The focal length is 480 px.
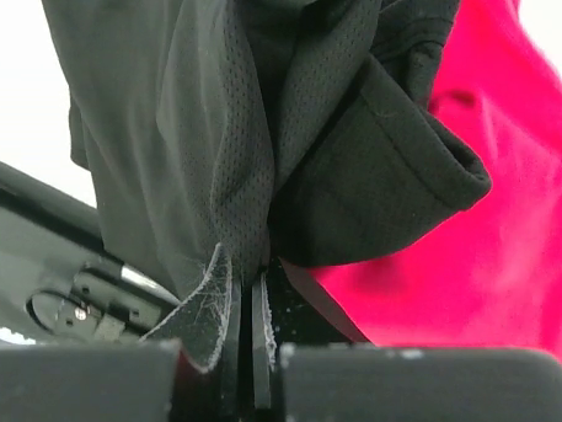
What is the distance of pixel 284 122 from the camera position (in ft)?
0.414

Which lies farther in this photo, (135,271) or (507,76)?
(135,271)

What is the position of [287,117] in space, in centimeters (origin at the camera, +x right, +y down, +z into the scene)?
(0.2, -2.5, 12.6)

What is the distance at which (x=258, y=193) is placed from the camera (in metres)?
0.120

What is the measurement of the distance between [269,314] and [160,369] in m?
0.057

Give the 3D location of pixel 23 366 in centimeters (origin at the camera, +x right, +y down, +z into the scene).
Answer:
(-1.8, 1.1, 3.3)

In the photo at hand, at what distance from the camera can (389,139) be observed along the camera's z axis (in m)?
0.156

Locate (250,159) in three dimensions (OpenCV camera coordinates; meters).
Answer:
(-0.008, -0.013, 0.120)

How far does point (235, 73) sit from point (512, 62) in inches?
7.01

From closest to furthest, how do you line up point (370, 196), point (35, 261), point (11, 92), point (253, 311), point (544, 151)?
point (253, 311)
point (370, 196)
point (544, 151)
point (11, 92)
point (35, 261)

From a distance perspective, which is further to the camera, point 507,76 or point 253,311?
point 507,76

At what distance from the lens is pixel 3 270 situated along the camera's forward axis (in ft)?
1.146

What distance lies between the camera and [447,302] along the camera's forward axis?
0.866ft

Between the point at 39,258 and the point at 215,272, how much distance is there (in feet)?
0.913

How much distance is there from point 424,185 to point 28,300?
12.85 inches

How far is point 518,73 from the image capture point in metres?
0.239

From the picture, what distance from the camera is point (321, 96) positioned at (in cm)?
12.4

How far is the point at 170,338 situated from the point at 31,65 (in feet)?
0.827

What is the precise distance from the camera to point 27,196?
0.317 meters

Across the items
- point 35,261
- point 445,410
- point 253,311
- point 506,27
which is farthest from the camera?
point 35,261

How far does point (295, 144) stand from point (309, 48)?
0.082ft

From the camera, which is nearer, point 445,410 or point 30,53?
point 445,410

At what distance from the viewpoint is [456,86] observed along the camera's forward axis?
0.238 m
